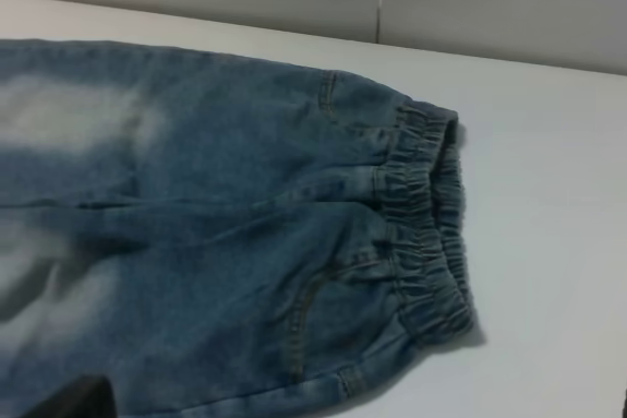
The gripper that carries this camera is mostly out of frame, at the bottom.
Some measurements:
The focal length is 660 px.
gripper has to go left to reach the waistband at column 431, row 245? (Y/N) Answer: N
